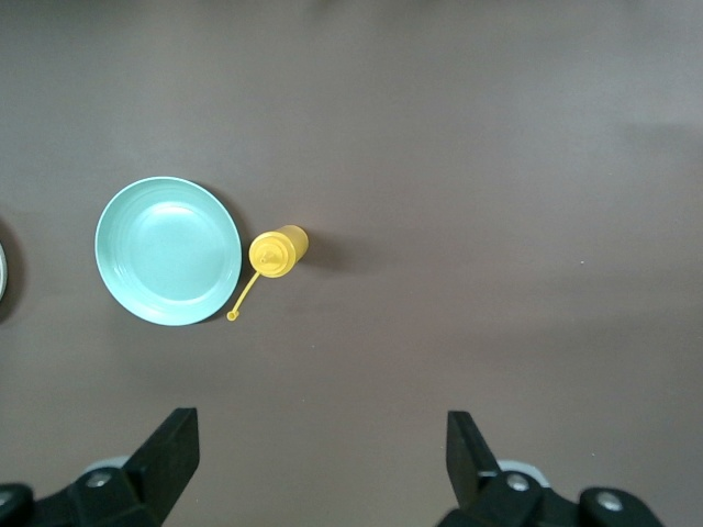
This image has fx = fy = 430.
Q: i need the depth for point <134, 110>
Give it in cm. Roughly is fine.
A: ~56 centimetres
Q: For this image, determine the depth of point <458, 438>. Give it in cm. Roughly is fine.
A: ~13 centimetres
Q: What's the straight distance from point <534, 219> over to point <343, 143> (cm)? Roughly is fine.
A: ~27 centimetres
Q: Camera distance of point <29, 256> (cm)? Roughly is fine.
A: ~60 centimetres
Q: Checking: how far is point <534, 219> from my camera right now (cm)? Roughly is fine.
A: ~56 centimetres
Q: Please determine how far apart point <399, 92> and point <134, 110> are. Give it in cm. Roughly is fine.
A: ~35 centimetres
